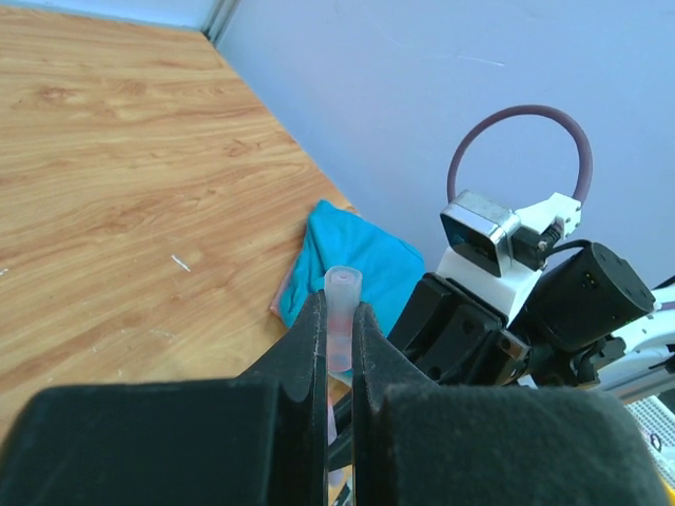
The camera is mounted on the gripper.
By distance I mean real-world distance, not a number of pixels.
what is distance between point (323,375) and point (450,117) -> approx. 68.9 cm
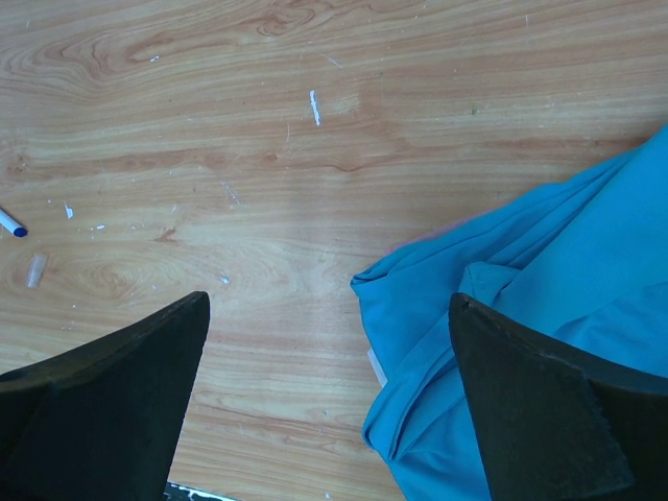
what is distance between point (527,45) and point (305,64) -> approx. 14.6 cm
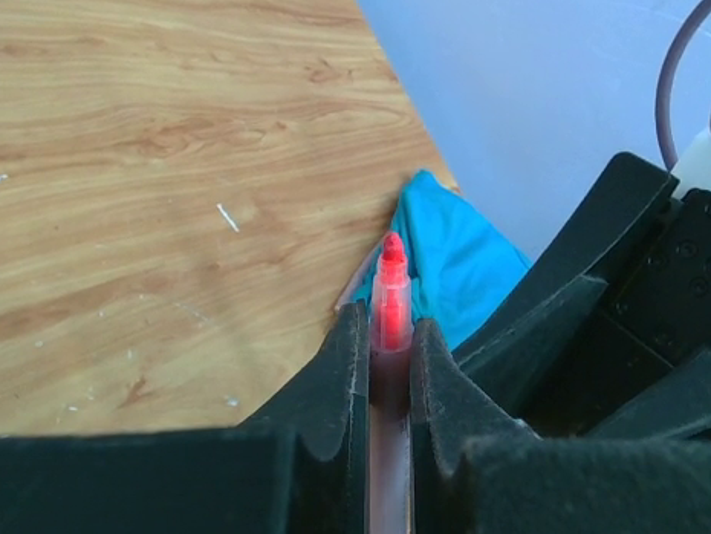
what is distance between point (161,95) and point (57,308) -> approx. 20.1 cm
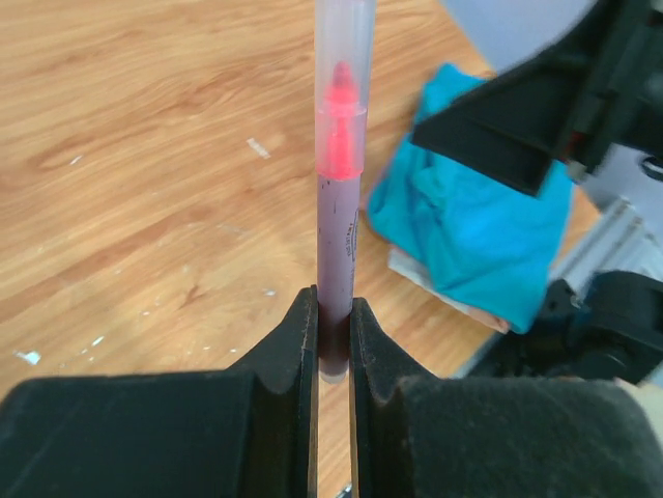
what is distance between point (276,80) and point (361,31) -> approx. 38.5 cm
